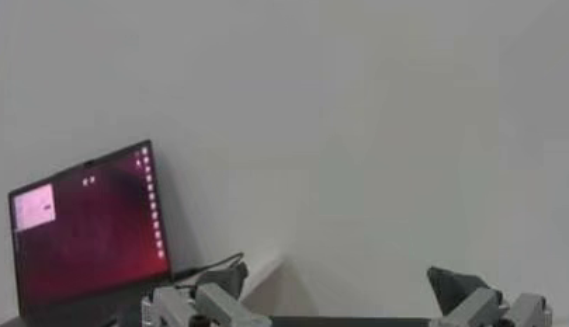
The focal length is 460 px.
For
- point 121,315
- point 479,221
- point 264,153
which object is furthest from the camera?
point 264,153

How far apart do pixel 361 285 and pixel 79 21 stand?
27.50 inches

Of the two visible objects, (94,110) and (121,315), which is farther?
(94,110)

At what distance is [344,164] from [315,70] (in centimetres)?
15.6

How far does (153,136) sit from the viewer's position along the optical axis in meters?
0.863

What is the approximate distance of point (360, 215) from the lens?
73.6 cm

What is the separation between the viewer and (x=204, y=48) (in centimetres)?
79.5

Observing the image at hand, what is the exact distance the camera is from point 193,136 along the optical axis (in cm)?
83.1

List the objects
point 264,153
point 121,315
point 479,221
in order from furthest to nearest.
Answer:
point 264,153
point 479,221
point 121,315

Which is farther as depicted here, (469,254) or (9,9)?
(9,9)

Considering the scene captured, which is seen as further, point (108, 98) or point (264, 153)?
point (108, 98)

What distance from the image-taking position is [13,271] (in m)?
1.055

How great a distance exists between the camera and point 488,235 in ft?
2.188

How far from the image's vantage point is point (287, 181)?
0.775 metres

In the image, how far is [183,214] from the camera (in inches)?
33.96

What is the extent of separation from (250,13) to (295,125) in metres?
0.196

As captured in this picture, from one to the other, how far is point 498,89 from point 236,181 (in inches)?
17.54

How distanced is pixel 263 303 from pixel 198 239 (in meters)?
0.165

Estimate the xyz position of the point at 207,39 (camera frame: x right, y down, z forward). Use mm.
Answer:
(-129, -208, 791)

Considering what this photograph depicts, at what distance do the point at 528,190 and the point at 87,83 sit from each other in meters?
0.790

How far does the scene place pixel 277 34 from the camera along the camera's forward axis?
742 millimetres

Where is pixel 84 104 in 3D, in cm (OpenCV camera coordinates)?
(-37.9, -11.2, 91.0)

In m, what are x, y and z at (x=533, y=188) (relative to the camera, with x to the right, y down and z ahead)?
(0.356, 0.036, 0.634)
